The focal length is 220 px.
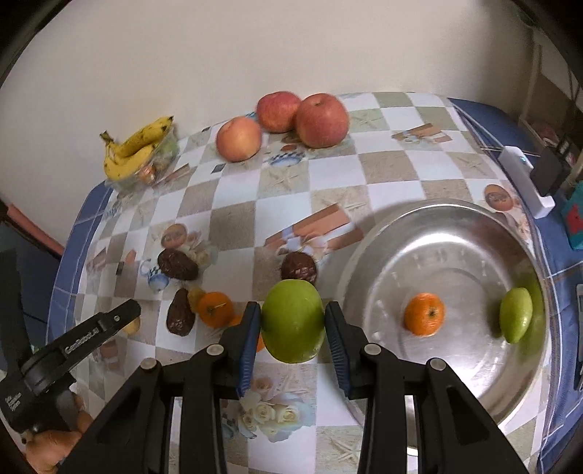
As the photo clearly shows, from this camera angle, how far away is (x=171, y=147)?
0.384 m

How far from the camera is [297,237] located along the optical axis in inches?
9.38

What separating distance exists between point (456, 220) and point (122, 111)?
64.8 cm

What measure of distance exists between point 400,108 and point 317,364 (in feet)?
1.314

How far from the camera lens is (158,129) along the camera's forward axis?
31.4 centimetres

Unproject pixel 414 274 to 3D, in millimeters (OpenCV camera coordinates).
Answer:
(119, 22, 191)

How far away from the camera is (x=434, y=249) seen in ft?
0.633

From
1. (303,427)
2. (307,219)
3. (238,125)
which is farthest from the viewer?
(238,125)

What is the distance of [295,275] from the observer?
0.195 meters

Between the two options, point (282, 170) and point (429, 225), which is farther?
point (282, 170)

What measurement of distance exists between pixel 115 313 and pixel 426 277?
0.287 metres

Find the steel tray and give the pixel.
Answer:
(455, 364)

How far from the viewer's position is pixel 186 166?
0.370 m

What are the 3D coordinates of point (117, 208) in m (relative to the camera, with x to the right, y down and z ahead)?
(-0.401, -0.097, 0.397)

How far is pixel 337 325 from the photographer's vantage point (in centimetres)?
9.6

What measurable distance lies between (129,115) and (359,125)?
1.639 ft

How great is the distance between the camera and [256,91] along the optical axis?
35.1 cm

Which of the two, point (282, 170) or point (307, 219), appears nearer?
point (307, 219)

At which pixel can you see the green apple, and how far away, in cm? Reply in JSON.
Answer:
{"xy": [292, 321], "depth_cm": 11.2}
